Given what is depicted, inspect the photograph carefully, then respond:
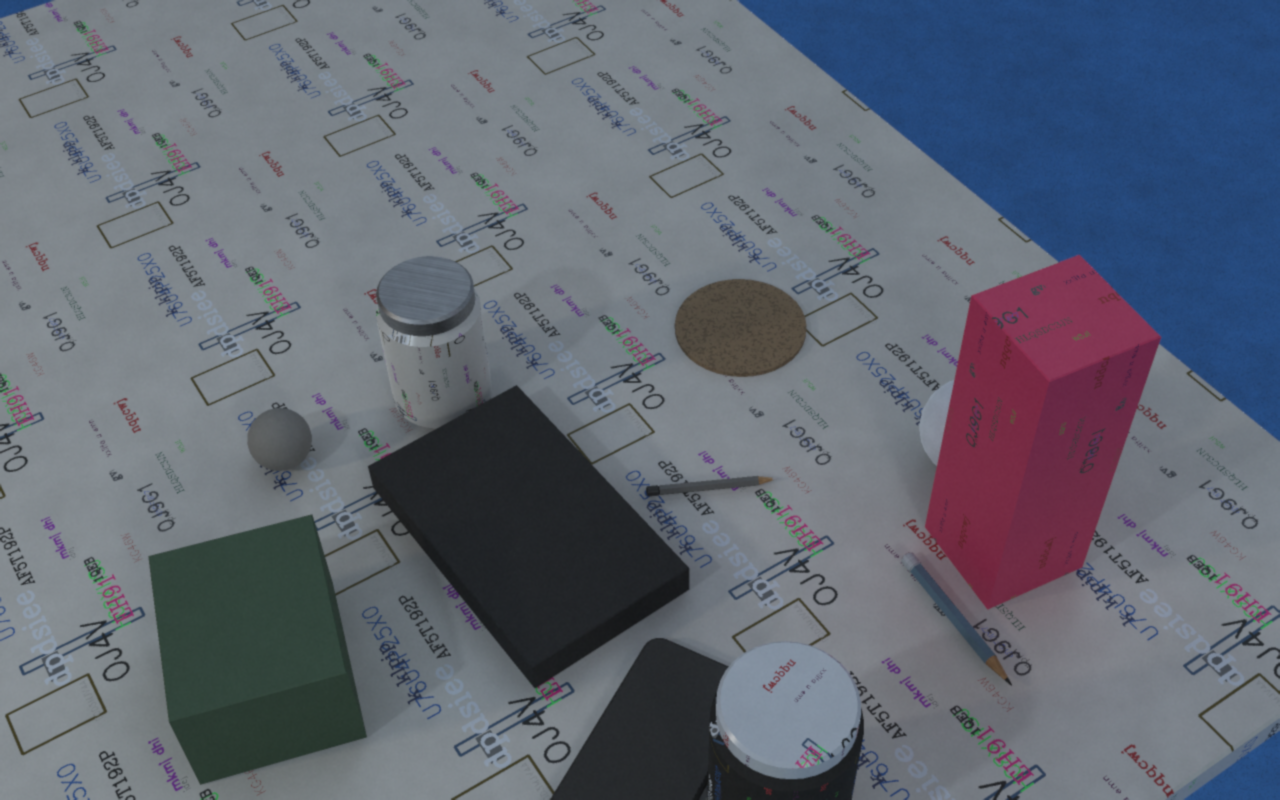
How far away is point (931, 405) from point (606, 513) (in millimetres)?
225

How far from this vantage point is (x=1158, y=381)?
1.077m

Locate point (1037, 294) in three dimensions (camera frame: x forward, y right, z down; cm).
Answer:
(83.4, 21.9, -5.8)

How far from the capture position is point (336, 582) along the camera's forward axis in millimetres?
976

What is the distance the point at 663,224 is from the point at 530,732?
1.494 ft

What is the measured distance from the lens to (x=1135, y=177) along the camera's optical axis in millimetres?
2359

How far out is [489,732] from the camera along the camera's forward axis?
90.2 centimetres

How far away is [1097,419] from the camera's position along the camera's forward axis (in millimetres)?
844

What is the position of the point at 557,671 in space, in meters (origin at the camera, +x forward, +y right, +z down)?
(0.925, -0.050, 0.166)

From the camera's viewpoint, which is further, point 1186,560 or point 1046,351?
point 1186,560

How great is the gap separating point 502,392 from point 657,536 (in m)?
0.185

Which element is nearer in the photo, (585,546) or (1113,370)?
(1113,370)

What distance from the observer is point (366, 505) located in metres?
1.017

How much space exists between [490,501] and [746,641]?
0.189 m

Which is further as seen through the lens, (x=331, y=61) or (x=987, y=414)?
(x=331, y=61)

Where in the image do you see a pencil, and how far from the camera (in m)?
(706, 485), 1.015 m

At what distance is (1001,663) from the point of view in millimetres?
927

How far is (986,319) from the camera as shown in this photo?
830mm
